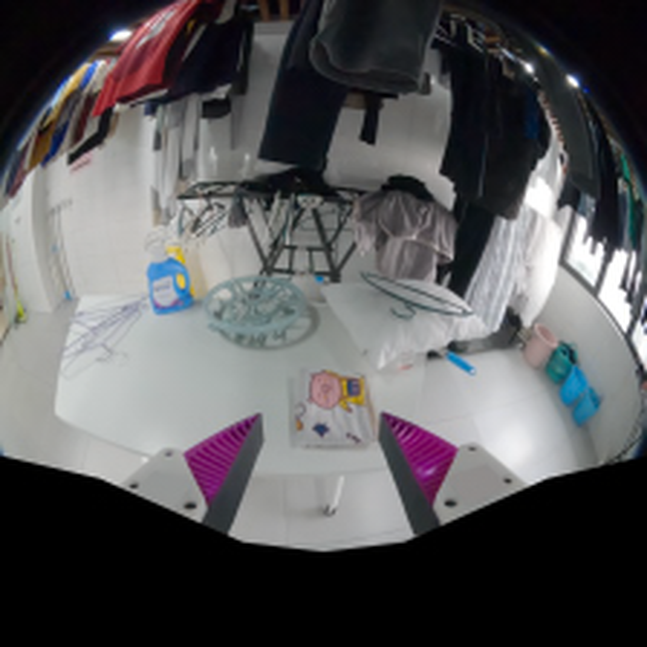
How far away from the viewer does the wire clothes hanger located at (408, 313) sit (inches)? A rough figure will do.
26
